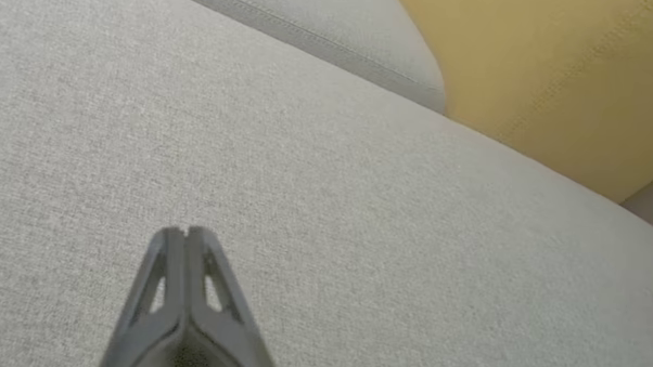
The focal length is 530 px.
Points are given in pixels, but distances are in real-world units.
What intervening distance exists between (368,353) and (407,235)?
0.10 metres

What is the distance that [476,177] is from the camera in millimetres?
489

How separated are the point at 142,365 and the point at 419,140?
1.408ft

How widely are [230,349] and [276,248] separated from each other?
0.20 meters

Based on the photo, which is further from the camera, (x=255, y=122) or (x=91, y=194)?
(x=255, y=122)

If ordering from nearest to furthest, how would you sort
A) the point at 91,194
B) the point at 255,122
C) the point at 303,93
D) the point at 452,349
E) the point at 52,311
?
1. the point at 52,311
2. the point at 91,194
3. the point at 452,349
4. the point at 255,122
5. the point at 303,93

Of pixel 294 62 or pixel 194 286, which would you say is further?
pixel 294 62

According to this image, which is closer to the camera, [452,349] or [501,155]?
[452,349]

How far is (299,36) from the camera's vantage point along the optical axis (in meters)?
0.69

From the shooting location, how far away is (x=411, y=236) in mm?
356

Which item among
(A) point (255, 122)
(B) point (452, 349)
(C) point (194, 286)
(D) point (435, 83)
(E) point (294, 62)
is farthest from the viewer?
(D) point (435, 83)

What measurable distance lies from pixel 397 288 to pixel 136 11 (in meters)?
0.26

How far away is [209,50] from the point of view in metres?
0.39

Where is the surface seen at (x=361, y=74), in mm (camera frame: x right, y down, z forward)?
(43, -147, 749)

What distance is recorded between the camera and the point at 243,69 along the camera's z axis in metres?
0.39

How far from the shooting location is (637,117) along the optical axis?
0.82 meters

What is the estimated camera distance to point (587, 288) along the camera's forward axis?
0.45 m

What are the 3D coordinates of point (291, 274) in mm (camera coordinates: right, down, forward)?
(-18, 46, 270)

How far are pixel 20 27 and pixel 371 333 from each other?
0.848ft

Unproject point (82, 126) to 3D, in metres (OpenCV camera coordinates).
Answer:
(-0.122, -0.030, 0.251)

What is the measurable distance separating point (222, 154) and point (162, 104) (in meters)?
0.05

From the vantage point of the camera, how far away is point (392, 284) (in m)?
0.31

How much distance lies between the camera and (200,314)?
7.7cm
